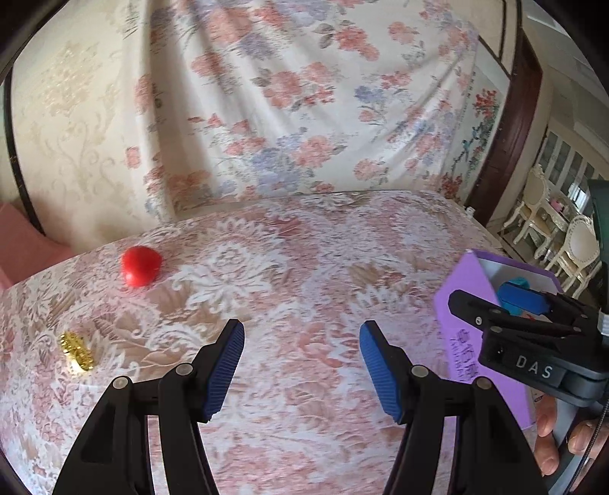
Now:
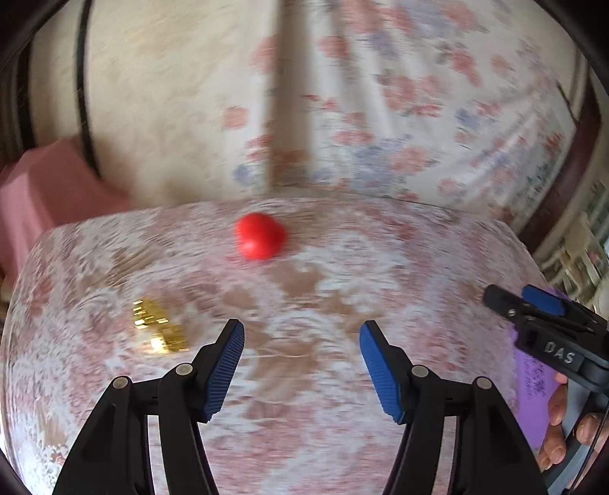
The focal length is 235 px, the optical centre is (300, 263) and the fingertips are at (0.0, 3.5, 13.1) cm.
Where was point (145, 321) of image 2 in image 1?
[67, 350]
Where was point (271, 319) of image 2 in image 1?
[149, 335]
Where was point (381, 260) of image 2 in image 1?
[255, 263]
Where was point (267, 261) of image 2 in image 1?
[149, 286]
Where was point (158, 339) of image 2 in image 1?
[75, 361]
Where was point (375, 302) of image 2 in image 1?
[242, 306]
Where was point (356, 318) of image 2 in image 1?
[220, 325]
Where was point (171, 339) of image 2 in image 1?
[83, 360]
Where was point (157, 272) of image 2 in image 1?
[76, 310]
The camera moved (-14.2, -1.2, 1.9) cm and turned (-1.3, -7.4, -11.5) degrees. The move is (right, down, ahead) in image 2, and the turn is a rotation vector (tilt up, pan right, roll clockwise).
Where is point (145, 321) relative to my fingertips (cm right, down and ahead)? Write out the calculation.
Match in image 1: (67, 350)
Lens distortion: too large to triangulate
Depth ≈ 20.5 cm
Right of the camera ≈ -16.5 cm
Down from the camera ≈ 6.2 cm
From the fingertips = (right, down, depth) − fingertips = (-16.5, 6.2, 20.5) − (0.0, 3.5, 13.1) = (-16.5, 2.7, 7.4) cm
Between the fingers? no
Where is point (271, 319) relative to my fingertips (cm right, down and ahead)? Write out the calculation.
Match in image 1: (149, 335)
Lens distortion: too large to triangulate
Depth ≈ 25.3 cm
Right of the camera = (x − centre x) × depth / focal length = (271 − 300) × 25.3 / 235 = -3.1 cm
Down from the camera = (y − centre y) × depth / focal length = (319 − 263) × 25.3 / 235 = 6.0 cm
From the fingertips = (right, down, depth) − fingertips = (-3.1, 6.0, 25.3) − (0.0, 3.5, 13.1) = (-3.1, 2.5, 12.2) cm
Between the fingers? no
